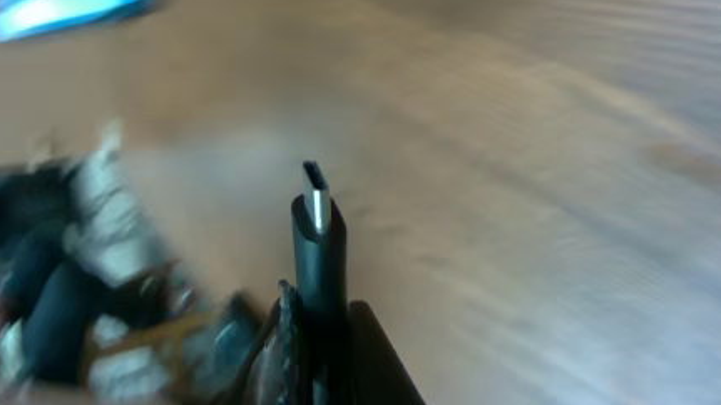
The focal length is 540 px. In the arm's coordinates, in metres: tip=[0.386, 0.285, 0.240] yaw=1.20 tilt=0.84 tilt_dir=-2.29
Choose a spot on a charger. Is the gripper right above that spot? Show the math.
Charger: at (322, 255)
Going straight down, the gripper lands at: (708, 140)
Offset right in the image ≈ 0.005 m, ignoring height (the point only appears left of the landing spot because of the viewpoint)
Offset up in the image ≈ 0.017 m, ignoring height (the point only appears below the landing spot because of the viewpoint)
Image right, in the arm's axes = (cos(yaw), sin(yaw)) = (cos(1.20), sin(1.20)) = (0.362, 0.932)
Image up, in the arm's axes = (-sin(yaw), cos(yaw)) = (-0.932, 0.362)
Move = offset right × image right + offset up × image up = 0.005 × (0.362, 0.932) + 0.017 × (-0.932, 0.362) = (-0.014, 0.011) m
Goal = tip + move = (0.386, 0.285) + (-0.014, 0.011) = (0.372, 0.296) m
Length of the move = √((-0.014)² + 0.011²) = 0.018 m
Lined up (within 0.02 m)? 0.018 < 0.02, so yes
